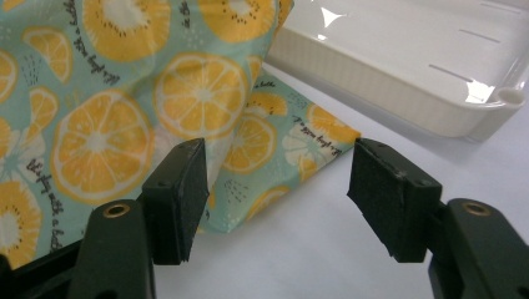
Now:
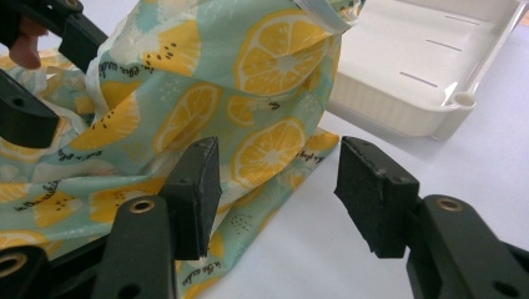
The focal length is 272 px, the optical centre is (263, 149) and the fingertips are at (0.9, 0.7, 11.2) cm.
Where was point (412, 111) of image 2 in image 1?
[446, 108]
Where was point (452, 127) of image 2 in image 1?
[491, 128]
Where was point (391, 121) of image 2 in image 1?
[420, 118]
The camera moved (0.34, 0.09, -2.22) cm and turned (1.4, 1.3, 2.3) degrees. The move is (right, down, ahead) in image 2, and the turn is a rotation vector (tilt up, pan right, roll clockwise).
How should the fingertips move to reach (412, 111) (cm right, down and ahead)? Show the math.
Same point in image 1: (446, 108)
Lens distortion: small
Without the rotation = (446, 108) rotated by (-1.4, -1.3, -2.3) degrees = (435, 108)
Disparity in x = 435 - 412 = 23 px
Pixels from centre = 435 - 263 = 172 px
Depth = (focal length × move right - pixels from centre × move ahead) / disparity = (272 × 0.34 - 172 × (-2.22)) / 23 = (92.48 - (-381.84)) / 23 = 474.32 / 23 = 20.6 cm
Right of the camera = (x - centre x) × depth / focal length = (412 - 263) × 20.6 / 272 = 11.3 cm
Down from the camera = (y - centre y) × depth / focal length = (111 - 149) × 20.6 / 272 = -2.9 cm
From the fingertips = (right, down, depth) - fingertips = (11.3, -2.9, 20.6) - (0.9, 0.7, 11.2) = (10.4, -3.6, 9.4) cm
Would the fingertips close on that exact spot? no
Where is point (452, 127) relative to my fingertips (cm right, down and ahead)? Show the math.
Same point in image 1: (491, 128)
Lens distortion: small
Without the rotation = (491, 128) rotated by (-1.4, -1.3, -2.3) degrees = (479, 126)
Disparity in x = 479 - 452 = 27 px
Pixels from centre = 479 - 263 = 216 px
Depth = (focal length × move right - pixels from centre × move ahead) / disparity = (272 × 0.34 - 216 × (-2.22)) / 27 = (92.48 - (-479.52)) / 27 = 572 / 27 = 21.2 cm
Right of the camera = (x - centre x) × depth / focal length = (452 - 263) × 21.2 / 272 = 14.7 cm
Down from the camera = (y - centre y) × depth / focal length = (127 - 149) × 21.2 / 272 = -1.7 cm
From the fingertips = (right, down, depth) - fingertips = (14.7, -1.7, 21.2) - (0.9, 0.7, 11.2) = (13.8, -2.4, 10.0) cm
Would the fingertips close on that exact spot? no
